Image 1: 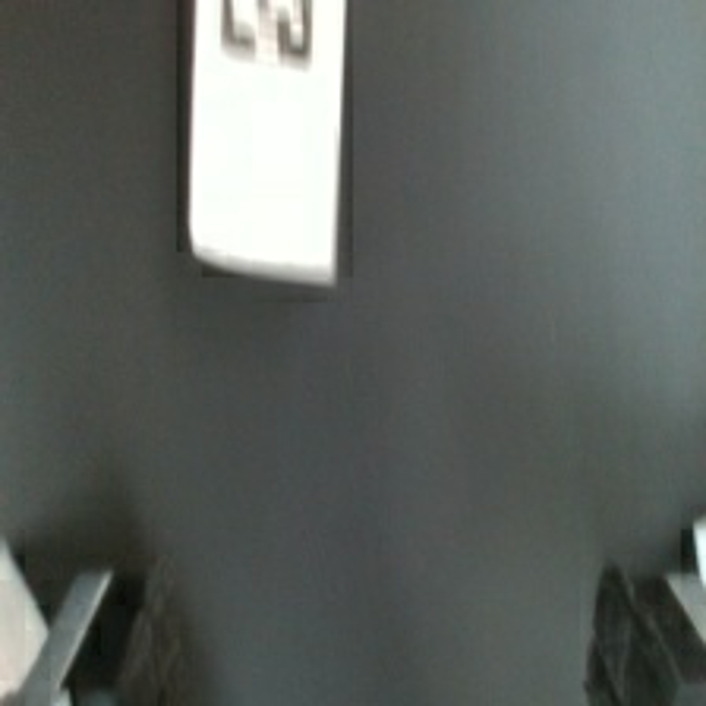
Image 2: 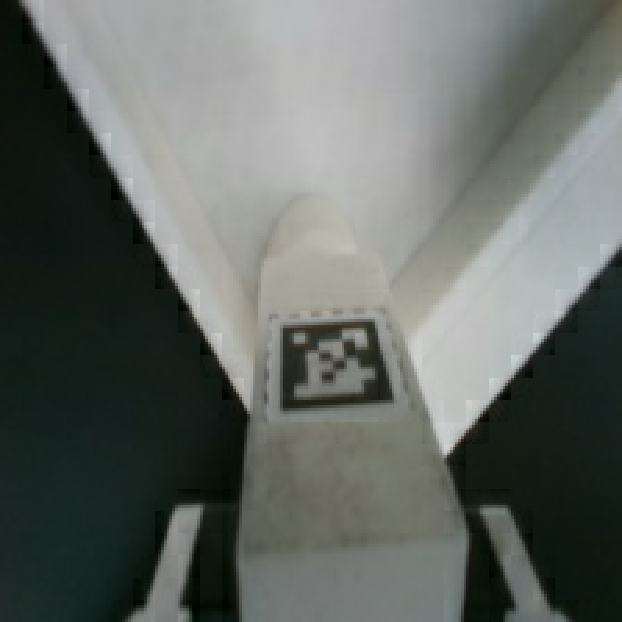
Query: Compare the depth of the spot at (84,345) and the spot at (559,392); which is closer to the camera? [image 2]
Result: spot at (84,345)
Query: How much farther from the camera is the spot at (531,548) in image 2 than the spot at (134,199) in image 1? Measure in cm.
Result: 5.2
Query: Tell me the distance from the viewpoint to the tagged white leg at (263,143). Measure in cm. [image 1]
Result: 10.6
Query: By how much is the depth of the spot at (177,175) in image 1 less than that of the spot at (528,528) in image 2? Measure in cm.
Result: 5.0
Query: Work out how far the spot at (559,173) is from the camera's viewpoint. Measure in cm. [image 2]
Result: 12.9
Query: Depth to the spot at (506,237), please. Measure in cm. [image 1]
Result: 13.7
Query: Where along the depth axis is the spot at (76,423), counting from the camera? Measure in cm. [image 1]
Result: 14.0
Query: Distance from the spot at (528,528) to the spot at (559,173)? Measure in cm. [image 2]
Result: 9.8
